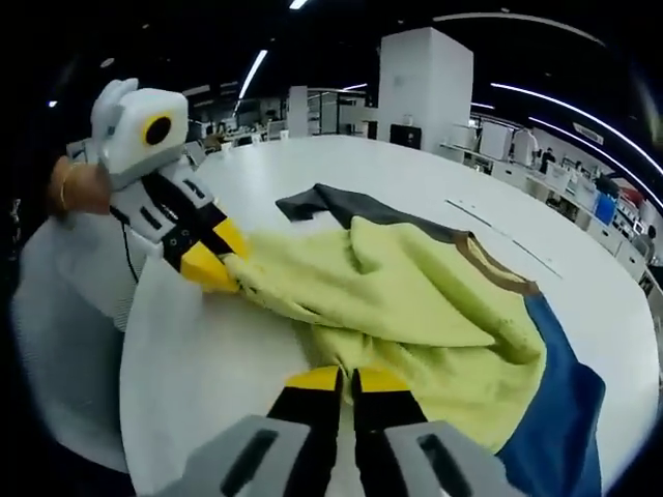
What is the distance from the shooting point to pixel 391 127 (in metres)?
2.342

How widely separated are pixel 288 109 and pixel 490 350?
646.3cm

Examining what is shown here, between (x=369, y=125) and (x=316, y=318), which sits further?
(x=369, y=125)

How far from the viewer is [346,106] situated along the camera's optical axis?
16.192 feet

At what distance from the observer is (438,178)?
571 mm

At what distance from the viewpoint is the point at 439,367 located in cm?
12.7

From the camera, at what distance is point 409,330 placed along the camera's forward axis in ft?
0.449

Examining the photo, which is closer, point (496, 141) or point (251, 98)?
point (496, 141)

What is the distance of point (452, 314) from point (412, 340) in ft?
0.191

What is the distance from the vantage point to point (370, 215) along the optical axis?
1.013 ft

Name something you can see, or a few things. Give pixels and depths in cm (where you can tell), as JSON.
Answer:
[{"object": "blue sleeve", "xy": [554, 414]}, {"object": "brown collar", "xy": [497, 270], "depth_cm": 22.3}]

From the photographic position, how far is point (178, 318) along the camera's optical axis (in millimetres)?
161

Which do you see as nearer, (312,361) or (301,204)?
(312,361)

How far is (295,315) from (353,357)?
5.1 cm

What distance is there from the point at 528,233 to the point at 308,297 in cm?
45.9

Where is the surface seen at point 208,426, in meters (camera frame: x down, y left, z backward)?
(0.106, 0.088, -0.094)

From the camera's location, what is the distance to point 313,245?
9.35 inches

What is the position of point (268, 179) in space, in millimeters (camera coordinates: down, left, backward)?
(-219, 187, -502)
